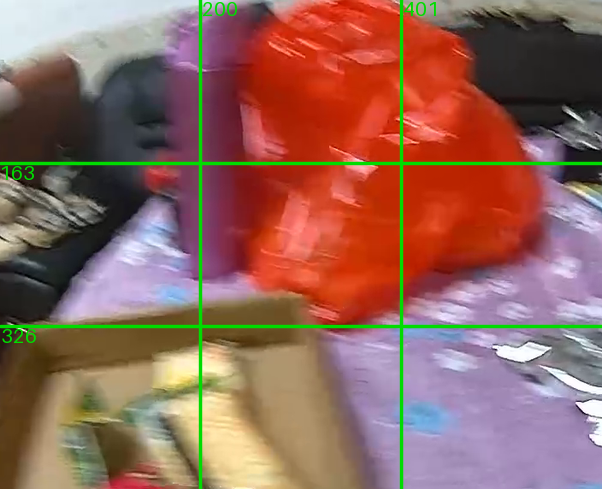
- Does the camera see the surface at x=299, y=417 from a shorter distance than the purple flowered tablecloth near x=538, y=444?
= No
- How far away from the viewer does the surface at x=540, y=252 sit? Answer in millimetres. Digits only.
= 421
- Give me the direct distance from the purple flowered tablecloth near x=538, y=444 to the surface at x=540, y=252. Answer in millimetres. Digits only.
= 214
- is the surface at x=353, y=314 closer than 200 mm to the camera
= No
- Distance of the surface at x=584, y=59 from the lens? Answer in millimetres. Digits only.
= 1407
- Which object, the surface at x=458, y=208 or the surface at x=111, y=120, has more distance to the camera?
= surface at x=111, y=120
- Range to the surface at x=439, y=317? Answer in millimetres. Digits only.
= 369
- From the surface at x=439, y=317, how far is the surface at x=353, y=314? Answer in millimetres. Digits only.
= 63
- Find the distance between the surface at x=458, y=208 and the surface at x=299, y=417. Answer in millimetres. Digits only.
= 195
